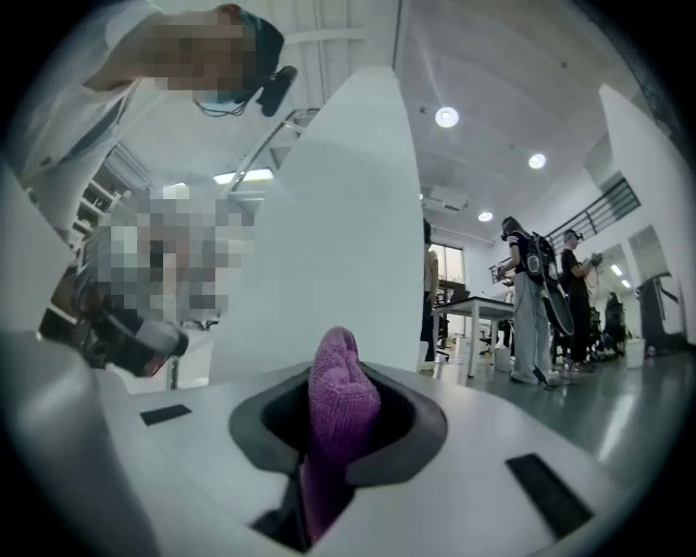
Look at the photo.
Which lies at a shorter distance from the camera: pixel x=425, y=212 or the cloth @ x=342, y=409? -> Should be the cloth @ x=342, y=409.
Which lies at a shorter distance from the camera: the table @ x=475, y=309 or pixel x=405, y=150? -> Should be pixel x=405, y=150.
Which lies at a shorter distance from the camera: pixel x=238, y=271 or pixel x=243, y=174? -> Should be pixel x=238, y=271.
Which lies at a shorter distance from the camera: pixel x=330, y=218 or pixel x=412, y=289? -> Should be pixel x=412, y=289.
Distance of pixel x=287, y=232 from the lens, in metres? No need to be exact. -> The depth is 0.21 meters.
